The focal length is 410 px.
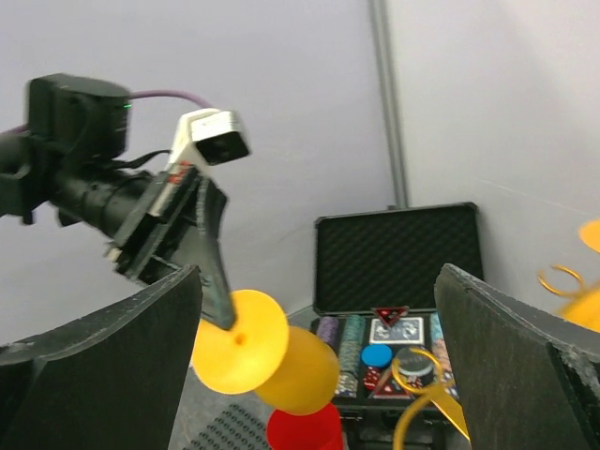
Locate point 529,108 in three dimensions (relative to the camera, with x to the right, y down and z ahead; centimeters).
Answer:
(35.2, -17.9, 60.0)

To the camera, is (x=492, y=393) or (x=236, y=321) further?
(x=236, y=321)

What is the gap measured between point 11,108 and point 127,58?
0.189m

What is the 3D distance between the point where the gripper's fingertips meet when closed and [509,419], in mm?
78

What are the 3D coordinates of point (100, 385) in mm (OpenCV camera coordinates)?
(-40, 32, 83)

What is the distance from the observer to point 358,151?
918 millimetres

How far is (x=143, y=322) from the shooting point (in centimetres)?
10.2

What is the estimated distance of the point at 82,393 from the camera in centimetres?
7.7

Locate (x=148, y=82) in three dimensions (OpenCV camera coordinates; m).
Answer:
(-0.259, -0.244, 0.710)

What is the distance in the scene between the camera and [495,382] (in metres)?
0.096

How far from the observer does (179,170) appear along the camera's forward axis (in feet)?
1.062

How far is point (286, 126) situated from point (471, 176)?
1.248ft

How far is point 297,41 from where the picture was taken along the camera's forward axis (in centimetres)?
78.0

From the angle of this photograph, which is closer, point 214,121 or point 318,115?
point 214,121

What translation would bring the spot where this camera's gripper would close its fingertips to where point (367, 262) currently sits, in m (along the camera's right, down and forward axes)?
(0.130, 0.059, 0.664)

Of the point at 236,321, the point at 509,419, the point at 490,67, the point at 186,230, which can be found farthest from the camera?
the point at 490,67

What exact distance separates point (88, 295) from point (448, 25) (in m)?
0.825

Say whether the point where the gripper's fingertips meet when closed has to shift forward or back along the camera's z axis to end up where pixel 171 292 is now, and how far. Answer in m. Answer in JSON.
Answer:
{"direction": "back", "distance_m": 0.030}

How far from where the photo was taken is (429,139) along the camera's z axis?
2.754ft

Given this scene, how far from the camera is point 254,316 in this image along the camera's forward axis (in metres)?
0.302

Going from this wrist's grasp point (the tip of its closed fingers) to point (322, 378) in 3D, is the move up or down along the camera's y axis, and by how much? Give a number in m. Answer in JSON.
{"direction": "down", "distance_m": 0.125}

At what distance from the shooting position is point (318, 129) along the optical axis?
33.91 inches

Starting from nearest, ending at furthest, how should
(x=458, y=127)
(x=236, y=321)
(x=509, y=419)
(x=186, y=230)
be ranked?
(x=509, y=419) < (x=236, y=321) < (x=186, y=230) < (x=458, y=127)

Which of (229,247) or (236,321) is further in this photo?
(229,247)

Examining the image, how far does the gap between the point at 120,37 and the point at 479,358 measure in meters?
0.739

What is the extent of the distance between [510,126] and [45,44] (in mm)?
740

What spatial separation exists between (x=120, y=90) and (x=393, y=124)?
0.680 meters
